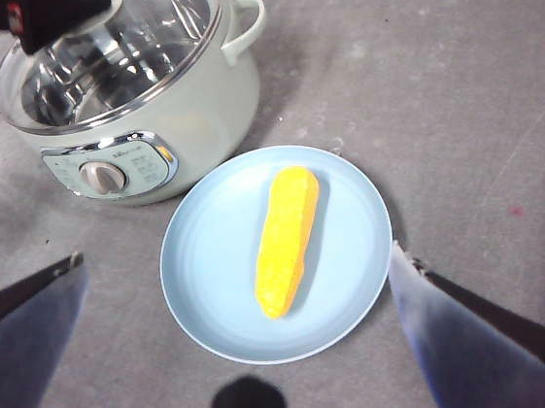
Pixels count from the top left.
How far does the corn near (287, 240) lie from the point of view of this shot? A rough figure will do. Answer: Around 35 centimeters
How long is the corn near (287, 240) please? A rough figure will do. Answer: Around 13 centimeters
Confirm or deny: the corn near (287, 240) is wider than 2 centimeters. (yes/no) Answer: Yes
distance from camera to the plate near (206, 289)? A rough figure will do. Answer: Around 38 centimeters
